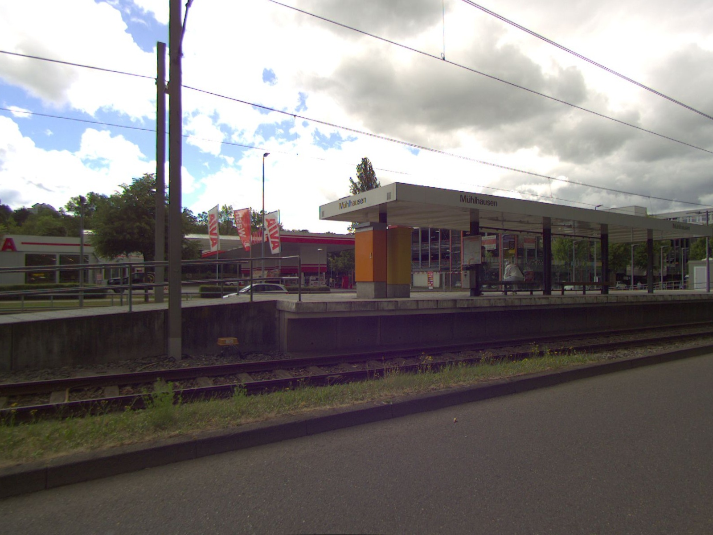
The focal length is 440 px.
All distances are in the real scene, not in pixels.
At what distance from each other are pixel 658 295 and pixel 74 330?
60.4ft

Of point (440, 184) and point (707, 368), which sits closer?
point (707, 368)

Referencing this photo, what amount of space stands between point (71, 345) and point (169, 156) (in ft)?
12.2

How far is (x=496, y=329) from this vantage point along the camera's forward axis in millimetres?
12729

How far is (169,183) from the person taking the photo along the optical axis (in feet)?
26.4

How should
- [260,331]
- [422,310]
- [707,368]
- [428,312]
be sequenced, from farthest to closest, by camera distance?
1. [428,312]
2. [422,310]
3. [260,331]
4. [707,368]

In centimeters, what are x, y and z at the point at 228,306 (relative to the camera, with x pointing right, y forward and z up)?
(-267, 905, -77)

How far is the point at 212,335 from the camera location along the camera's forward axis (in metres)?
8.90

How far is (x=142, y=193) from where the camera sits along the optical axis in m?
26.1

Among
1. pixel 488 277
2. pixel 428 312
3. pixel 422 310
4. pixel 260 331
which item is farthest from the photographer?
pixel 488 277

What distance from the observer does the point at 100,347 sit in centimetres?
784

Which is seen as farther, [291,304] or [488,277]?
[488,277]

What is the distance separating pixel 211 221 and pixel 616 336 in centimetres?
3041

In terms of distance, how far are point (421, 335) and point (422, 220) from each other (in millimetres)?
4951

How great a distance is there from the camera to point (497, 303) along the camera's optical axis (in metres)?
11.9

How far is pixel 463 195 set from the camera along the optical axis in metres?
11.7

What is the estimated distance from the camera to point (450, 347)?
9830 millimetres

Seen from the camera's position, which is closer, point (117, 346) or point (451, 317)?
point (117, 346)

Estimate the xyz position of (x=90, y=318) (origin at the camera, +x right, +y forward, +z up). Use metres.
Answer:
(-4.81, 7.76, -0.88)

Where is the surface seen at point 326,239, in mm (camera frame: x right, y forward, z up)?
(-3071, 44928, 2790)

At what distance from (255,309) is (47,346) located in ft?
12.3

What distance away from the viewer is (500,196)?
1246 cm

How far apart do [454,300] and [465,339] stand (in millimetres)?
1164
